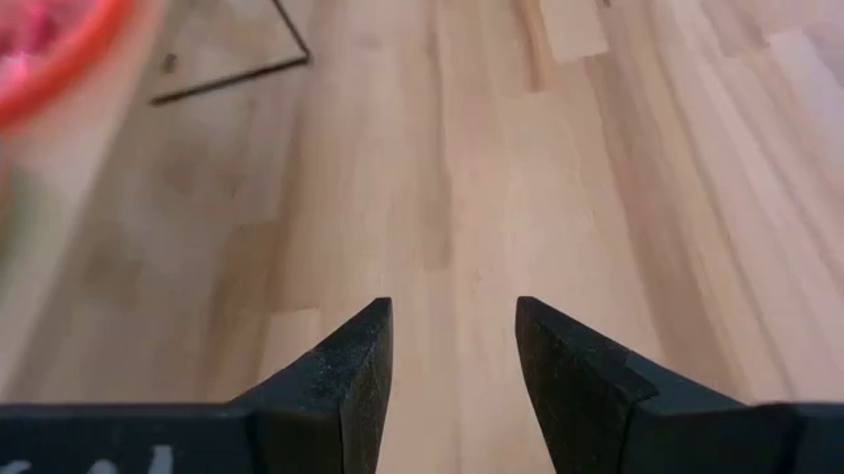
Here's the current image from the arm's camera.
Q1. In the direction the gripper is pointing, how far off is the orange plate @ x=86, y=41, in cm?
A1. 16 centimetres ahead.

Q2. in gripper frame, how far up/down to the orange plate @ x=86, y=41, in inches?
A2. Go 3 inches up.

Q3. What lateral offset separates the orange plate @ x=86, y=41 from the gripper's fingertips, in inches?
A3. 8 inches to the left, approximately.

